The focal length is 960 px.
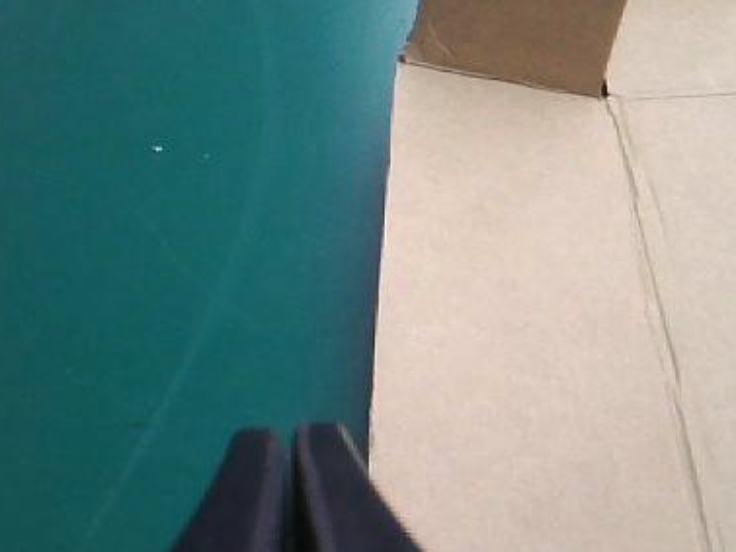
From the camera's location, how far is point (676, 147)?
0.423m

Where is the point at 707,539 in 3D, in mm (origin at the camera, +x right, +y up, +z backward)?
(98, -77, -299)

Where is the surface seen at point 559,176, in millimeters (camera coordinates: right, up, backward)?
(79, 42, -410)

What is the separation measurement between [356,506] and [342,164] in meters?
0.351

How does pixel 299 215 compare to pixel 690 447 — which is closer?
pixel 690 447

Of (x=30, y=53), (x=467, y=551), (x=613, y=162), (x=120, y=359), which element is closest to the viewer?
(x=467, y=551)

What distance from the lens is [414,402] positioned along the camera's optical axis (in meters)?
0.330

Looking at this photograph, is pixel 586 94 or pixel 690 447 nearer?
pixel 690 447

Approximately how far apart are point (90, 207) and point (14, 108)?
0.106 metres

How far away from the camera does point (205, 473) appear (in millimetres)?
324

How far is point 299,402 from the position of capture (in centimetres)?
34.3

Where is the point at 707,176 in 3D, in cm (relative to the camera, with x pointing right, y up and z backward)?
(13.8, 4.1, -41.1)

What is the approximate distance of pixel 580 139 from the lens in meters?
0.426

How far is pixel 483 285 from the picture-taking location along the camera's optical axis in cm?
36.8

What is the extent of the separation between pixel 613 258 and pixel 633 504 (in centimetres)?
10.5

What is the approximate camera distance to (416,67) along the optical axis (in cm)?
43.4

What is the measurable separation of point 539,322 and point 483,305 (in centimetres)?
2.1

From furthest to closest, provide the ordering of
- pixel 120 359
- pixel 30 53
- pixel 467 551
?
pixel 30 53 → pixel 120 359 → pixel 467 551

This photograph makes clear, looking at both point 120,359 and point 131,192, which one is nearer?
point 120,359

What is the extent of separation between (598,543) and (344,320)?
0.121 m

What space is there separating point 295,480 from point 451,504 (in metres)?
0.213

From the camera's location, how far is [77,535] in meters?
0.309

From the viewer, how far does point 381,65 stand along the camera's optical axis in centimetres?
49.8
